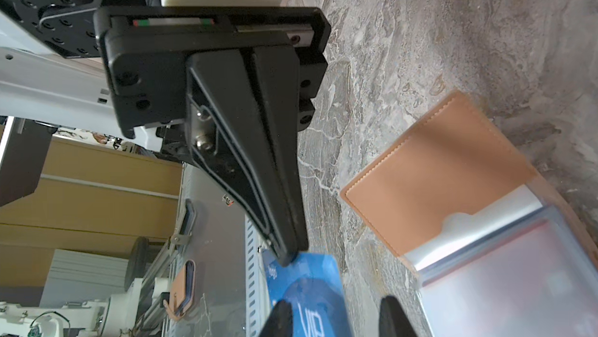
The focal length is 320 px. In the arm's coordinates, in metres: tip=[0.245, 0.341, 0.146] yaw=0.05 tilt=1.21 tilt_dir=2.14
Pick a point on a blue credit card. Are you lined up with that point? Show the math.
Blue credit card: at (307, 282)
Where the gripper would land, going straight down: (342, 316)
Gap right in the picture ≈ -0.016 m
Gap up in the picture ≈ 0.009 m
Picture right, in the arm's axes = (cos(yaw), sin(yaw)) = (cos(0.05), sin(0.05)) = (0.999, 0.050)
Picture up, in the arm's axes = (-sin(yaw), cos(yaw)) = (-0.050, 0.999)
Move = gap right * picture right + gap up * picture up = -0.016 * (0.999, 0.050) + 0.009 * (-0.050, 0.999) = (-0.016, 0.008) m
Goal = tip + move = (0.245, 0.341) + (-0.016, 0.008) = (0.229, 0.349) m
Distance to move = sqrt((-0.016)^2 + 0.008^2) = 0.018 m
Lined up (within 0.02 m)? 0.018 < 0.02, so yes
